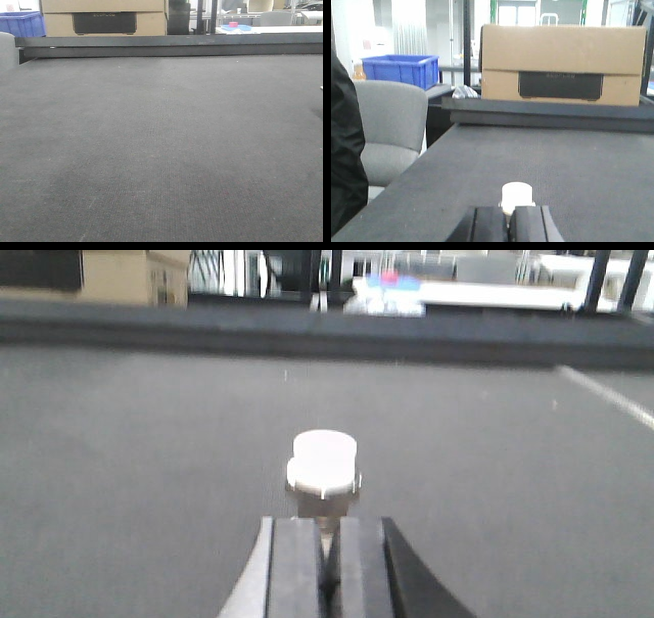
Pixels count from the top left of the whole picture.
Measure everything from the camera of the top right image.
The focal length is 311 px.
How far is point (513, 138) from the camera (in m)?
0.84
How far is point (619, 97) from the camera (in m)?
1.07
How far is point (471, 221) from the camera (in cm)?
9.6
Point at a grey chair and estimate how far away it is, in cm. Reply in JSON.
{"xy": [390, 126], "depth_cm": 132.6}
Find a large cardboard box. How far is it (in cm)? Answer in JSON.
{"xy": [560, 63], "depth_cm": 104.8}
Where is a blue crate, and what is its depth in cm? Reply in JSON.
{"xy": [401, 69], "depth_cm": 162.3}
